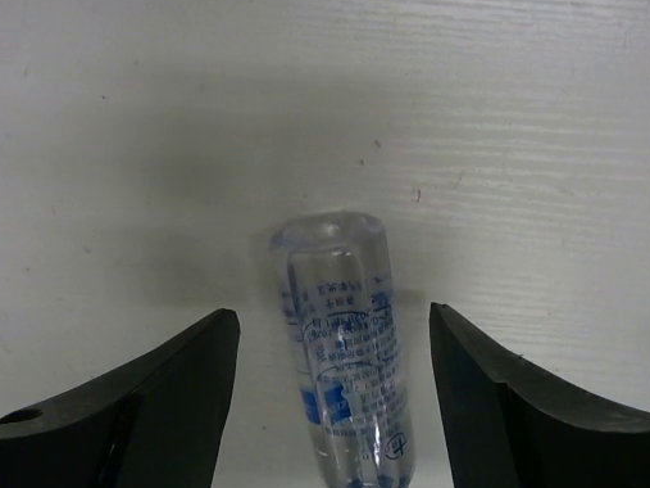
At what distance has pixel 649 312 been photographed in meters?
0.156

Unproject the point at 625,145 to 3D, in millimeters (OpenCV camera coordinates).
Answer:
(85, -28, 139)

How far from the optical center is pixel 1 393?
181 mm

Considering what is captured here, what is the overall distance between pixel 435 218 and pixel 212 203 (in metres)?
0.066

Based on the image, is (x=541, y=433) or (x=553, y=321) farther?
(x=553, y=321)

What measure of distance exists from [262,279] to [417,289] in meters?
0.049

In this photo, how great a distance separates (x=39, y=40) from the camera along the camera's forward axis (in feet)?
0.458

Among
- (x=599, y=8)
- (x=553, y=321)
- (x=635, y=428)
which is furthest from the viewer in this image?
(x=553, y=321)

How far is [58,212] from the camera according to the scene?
0.513 feet

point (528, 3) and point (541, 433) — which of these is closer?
point (541, 433)

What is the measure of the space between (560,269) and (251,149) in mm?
100

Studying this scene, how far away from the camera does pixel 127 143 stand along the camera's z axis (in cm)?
14.8

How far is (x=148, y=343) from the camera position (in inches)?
6.70

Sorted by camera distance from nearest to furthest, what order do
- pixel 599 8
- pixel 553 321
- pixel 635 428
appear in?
pixel 635 428, pixel 599 8, pixel 553 321

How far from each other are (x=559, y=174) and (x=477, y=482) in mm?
91

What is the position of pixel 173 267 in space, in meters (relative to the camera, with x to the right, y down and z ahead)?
(-0.047, 0.007, 0.160)

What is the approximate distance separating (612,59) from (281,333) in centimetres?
12.5

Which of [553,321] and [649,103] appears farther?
[553,321]

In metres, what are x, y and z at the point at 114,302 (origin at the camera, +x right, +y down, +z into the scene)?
(-0.067, 0.019, 0.166)

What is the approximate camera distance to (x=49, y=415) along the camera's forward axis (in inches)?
2.97

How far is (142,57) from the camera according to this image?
139 mm

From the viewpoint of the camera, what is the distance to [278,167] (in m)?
0.147
